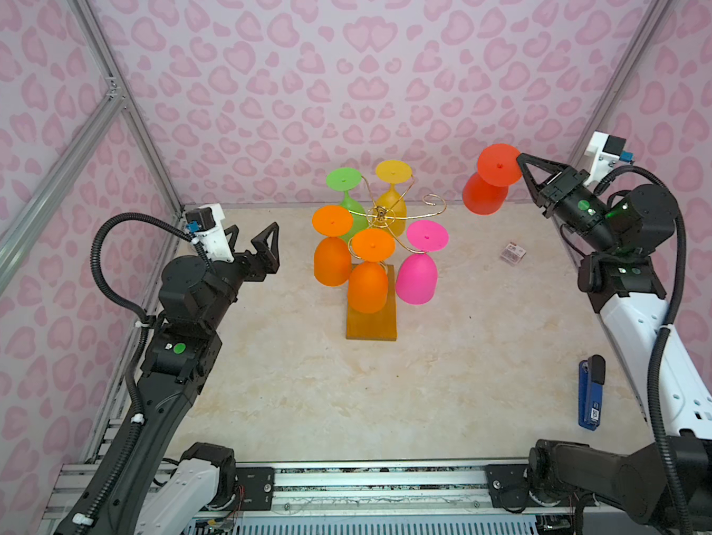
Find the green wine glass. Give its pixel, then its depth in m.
(346, 179), 0.823 m
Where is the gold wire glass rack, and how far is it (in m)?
(359, 326), 0.947 m
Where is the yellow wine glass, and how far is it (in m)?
(389, 208), 0.787 m
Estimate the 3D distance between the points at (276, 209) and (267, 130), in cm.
26.1
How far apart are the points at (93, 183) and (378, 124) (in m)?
0.701
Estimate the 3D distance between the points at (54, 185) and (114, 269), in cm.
29.5
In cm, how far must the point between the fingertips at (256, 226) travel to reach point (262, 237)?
9.0
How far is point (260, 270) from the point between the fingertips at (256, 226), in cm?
9.9
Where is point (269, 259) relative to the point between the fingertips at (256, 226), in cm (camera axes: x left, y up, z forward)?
-3.9, -5.5, -7.5
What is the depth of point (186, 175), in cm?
117.7
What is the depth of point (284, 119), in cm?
103.9
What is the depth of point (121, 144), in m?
0.989
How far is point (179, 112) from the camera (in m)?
1.022
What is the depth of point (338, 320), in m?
0.973
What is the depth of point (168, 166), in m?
1.148
